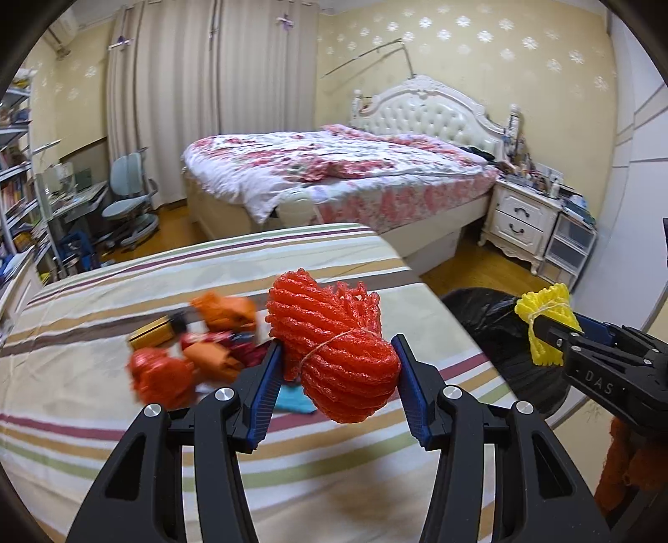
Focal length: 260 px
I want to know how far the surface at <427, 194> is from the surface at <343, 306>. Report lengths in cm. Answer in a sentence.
A straight line from the surface at <427, 194> to the surface at <343, 306> would be 102.9 centimetres long.
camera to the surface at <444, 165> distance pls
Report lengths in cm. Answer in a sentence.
From where the picture was taken, the surface at <444, 165> is about 115.9 centimetres away.
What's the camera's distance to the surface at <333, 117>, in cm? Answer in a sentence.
The surface at <333, 117> sits 290.9 centimetres from the camera.
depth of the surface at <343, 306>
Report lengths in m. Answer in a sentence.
Along the camera's viewing axis, the surface at <343, 306> is 0.119 metres out.
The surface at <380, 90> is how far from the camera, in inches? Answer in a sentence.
The z-distance from the camera to the surface at <380, 90> is 88.9 inches.
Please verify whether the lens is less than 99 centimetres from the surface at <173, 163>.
no
